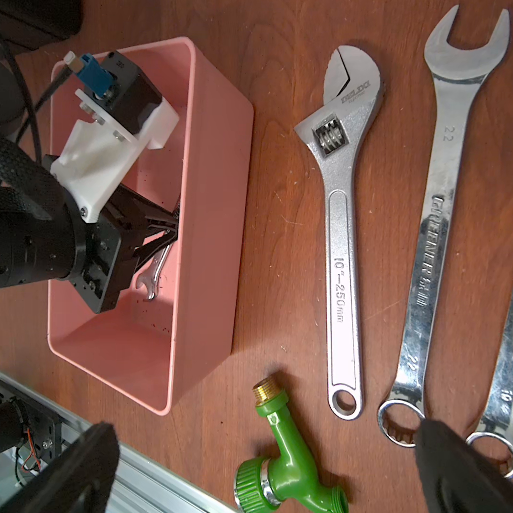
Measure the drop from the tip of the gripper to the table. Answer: ~151 mm.
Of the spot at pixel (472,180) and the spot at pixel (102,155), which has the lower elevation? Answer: The spot at pixel (472,180).
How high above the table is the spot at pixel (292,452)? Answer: ~18 mm.
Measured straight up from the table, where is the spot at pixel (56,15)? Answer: ~25 mm.
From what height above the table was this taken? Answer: ~230 mm.
